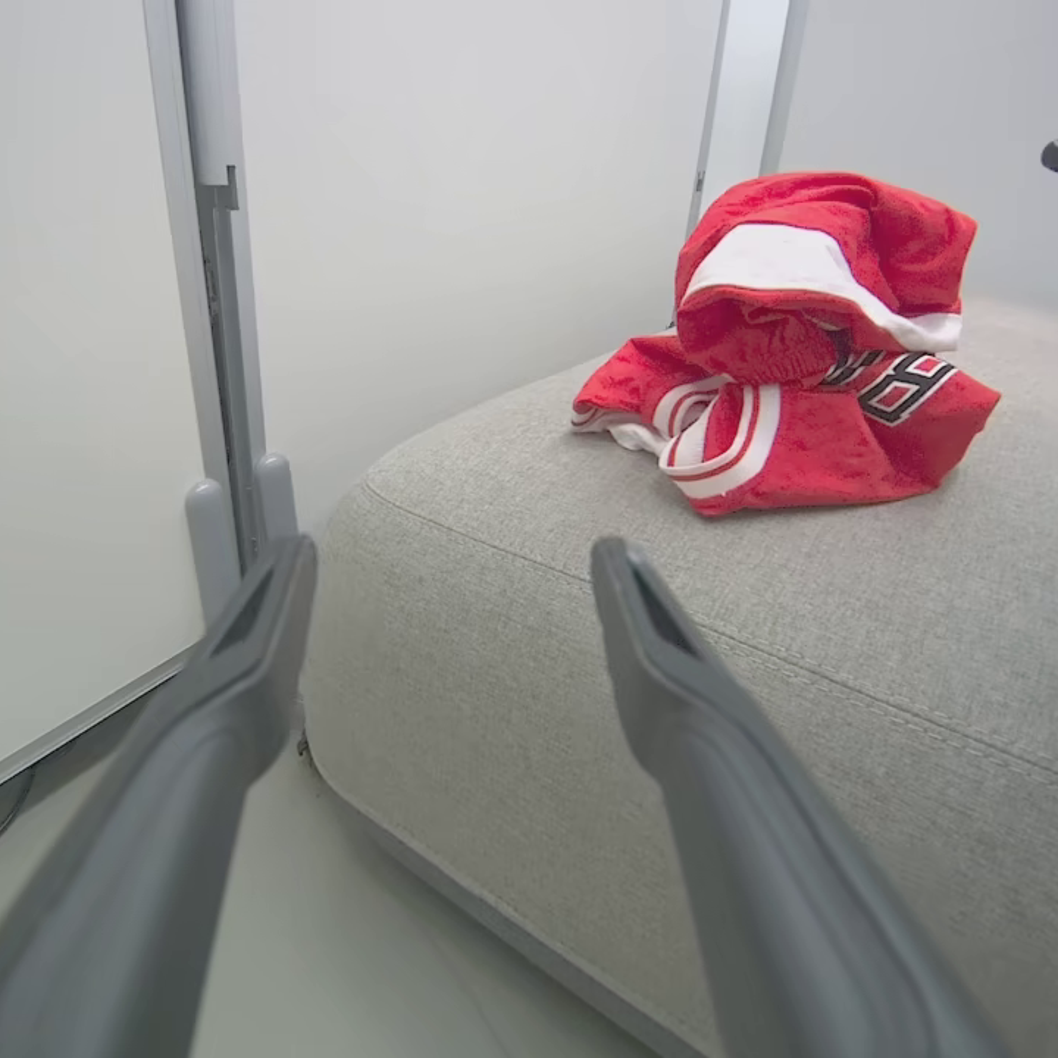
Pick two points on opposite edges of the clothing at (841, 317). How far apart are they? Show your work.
True size ≈ 19.1 cm
Edge pixels: (710, 515), (922, 197)
Size in pixels = √((922 - 710)² + (515 - 197)²) = 382 px
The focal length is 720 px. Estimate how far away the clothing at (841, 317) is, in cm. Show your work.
Depth = focal length · true size / size in pixels = 720 · 19.1 / 382 = 36.0 cm
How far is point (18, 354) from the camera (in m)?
0.50
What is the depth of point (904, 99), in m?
1.03
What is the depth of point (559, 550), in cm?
37.0
